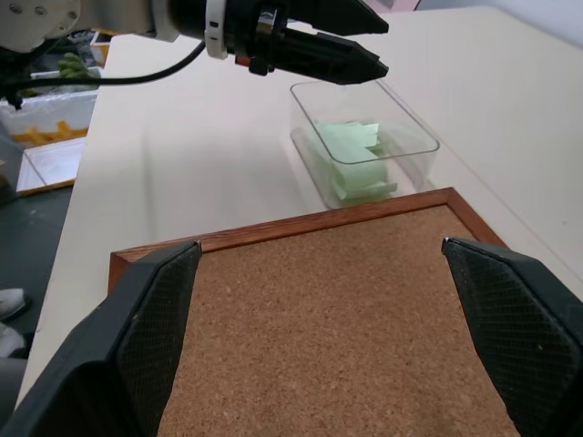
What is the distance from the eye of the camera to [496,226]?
0.987ft

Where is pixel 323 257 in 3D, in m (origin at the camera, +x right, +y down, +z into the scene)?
(0.027, 0.028, 0.265)

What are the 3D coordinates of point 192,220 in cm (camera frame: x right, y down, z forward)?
(-8.2, 0.1, 31.0)

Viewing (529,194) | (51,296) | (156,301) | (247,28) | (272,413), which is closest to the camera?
(156,301)

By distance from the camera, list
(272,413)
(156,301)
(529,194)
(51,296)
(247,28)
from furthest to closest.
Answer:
(529,194)
(51,296)
(247,28)
(272,413)
(156,301)

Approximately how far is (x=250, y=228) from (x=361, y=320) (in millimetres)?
110

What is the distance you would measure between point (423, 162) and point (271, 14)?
167mm

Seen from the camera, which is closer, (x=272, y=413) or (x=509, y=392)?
(x=509, y=392)

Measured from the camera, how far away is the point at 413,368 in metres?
0.207

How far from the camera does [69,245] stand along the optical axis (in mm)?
291

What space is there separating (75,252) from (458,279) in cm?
28.9

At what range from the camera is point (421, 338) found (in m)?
0.220

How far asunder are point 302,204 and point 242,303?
0.122 metres

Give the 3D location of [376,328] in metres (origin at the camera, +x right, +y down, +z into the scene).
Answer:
(0.057, 0.069, 0.225)

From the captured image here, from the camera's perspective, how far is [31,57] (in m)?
0.238

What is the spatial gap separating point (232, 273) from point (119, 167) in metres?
0.197

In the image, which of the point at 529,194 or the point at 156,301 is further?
the point at 529,194

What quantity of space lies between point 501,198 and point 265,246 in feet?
0.734

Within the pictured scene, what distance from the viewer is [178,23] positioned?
24.0cm

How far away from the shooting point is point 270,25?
0.730ft

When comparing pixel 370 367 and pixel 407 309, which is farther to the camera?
pixel 407 309

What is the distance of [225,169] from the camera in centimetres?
36.1

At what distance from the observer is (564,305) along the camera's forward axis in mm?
63
